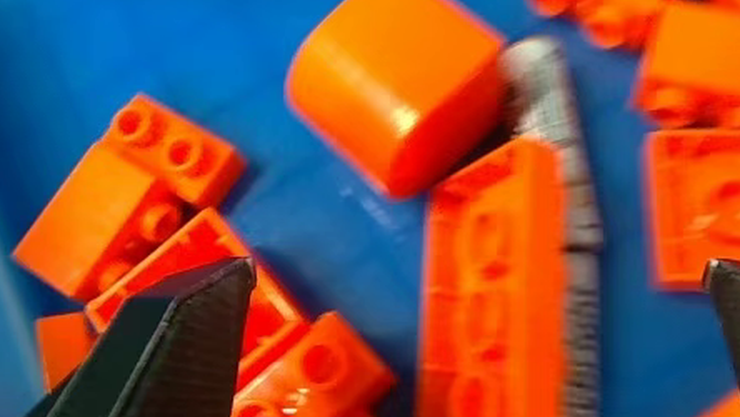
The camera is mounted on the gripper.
Which side of the rounded orange brick seen at column 395, row 75, right or left from the camera's view, is farther from the slim silver-grey battery seen at column 572, row 261 for a hand to reach in?
left
Treating the picture as a map oriented with north at the top, which is further south: the long orange plastic brick seen at column 497, row 329 or the rounded orange brick seen at column 395, row 75?
the long orange plastic brick
To bring the slim silver-grey battery seen at column 572, row 261 toward the rounded orange brick seen at column 395, row 75, should the gripper drag it rightward in the image?
no
Does dragging the long orange plastic brick seen at column 497, row 329 leftward take it away from the middle of the image?
no
